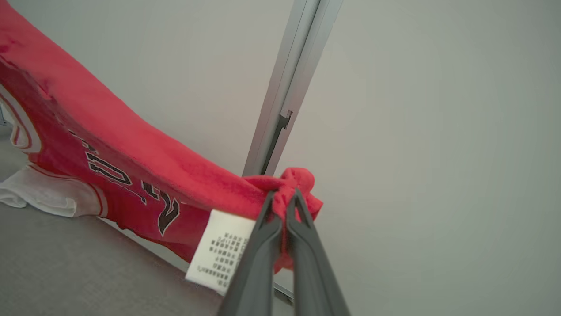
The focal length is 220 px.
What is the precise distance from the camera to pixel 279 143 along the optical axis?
0.453 meters

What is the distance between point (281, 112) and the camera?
17.12 inches

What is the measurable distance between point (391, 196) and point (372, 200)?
0.034 metres

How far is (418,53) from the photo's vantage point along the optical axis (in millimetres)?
335

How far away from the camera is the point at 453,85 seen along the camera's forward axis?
1.082ft

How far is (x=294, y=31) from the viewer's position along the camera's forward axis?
387mm

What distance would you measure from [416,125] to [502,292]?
1.200 ft

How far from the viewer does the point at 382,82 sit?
361 millimetres

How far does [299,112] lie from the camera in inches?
16.64

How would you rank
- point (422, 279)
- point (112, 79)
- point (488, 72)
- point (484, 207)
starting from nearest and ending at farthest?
point (488, 72)
point (484, 207)
point (422, 279)
point (112, 79)

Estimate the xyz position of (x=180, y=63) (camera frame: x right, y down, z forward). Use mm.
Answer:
(-214, -199, 479)

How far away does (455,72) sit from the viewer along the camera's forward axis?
0.325 metres

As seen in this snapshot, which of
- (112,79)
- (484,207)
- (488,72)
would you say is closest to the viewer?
(488,72)

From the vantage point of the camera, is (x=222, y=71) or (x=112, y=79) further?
(x=112, y=79)

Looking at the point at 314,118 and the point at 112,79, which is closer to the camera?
the point at 314,118

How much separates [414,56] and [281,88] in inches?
8.58

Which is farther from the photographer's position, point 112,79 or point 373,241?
point 112,79

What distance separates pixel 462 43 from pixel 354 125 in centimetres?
18.3

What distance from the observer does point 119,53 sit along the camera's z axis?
530mm

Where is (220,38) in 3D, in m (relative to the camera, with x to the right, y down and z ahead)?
(-0.114, -0.227, 0.432)

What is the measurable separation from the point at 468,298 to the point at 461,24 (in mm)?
490

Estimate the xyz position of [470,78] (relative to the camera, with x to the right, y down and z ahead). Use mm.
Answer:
(277, -115, 321)

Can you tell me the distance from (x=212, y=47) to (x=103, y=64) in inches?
13.26
